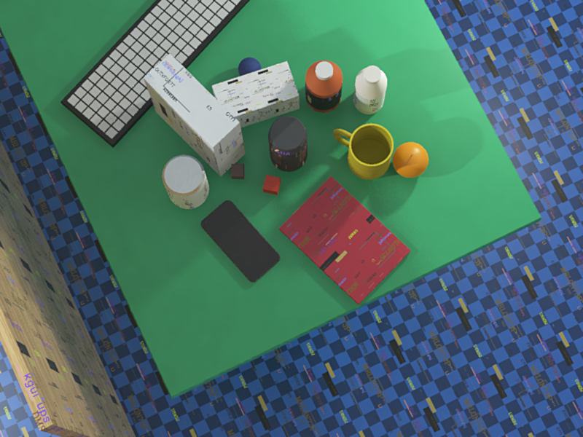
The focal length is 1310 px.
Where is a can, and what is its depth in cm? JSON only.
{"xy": [186, 181], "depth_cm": 227.6}
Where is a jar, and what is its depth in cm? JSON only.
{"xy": [288, 143], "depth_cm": 225.6}
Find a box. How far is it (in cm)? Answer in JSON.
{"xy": [195, 114], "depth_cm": 220.8}
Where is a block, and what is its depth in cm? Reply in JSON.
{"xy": [237, 171], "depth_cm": 236.9}
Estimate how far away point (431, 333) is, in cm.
297.4
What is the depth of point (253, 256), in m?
2.35
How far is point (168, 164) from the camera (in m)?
2.28
